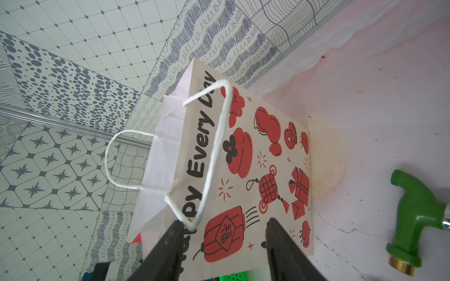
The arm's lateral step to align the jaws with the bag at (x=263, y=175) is 5 centimeters to the right.
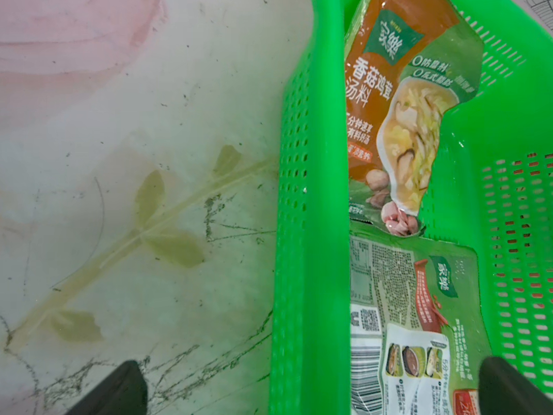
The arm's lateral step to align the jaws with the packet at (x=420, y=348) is 7 centimeters to the right.
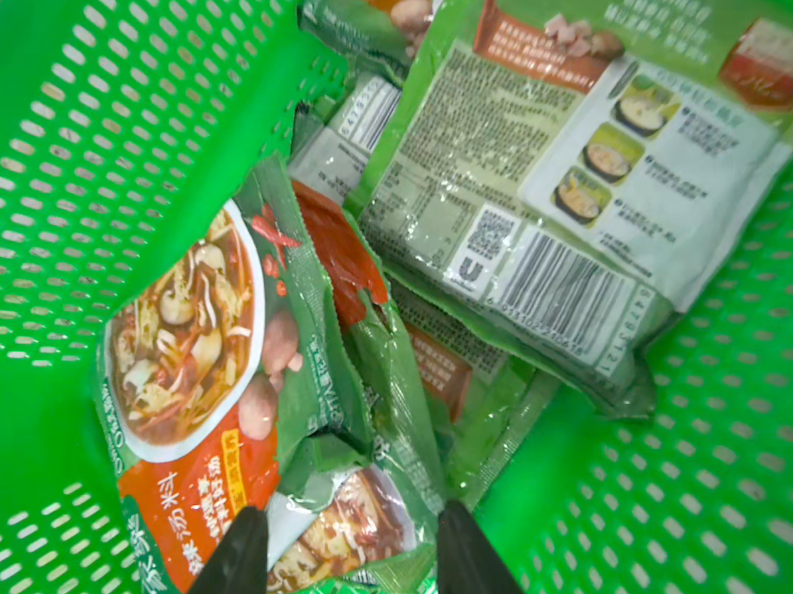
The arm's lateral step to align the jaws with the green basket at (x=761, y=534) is 9 centimeters to the right.
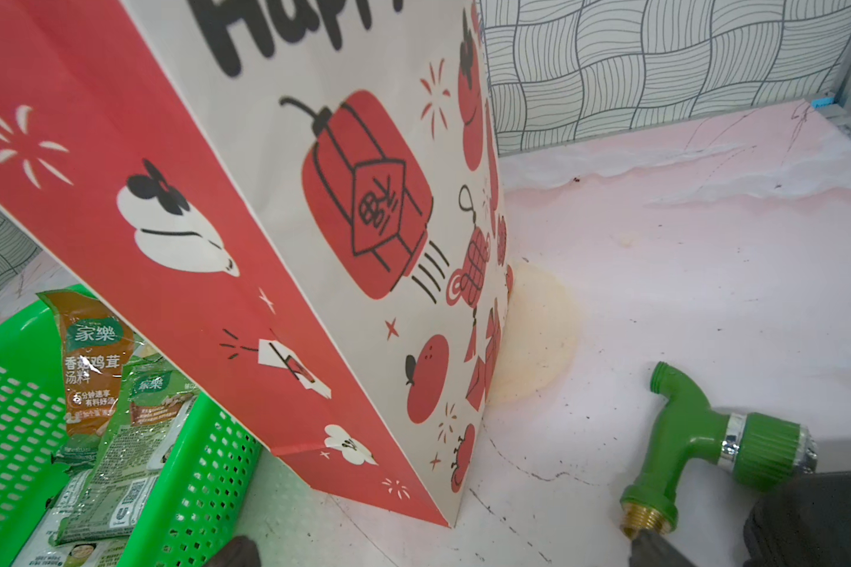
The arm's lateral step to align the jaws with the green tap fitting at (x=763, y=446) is 16 centimeters to the right.
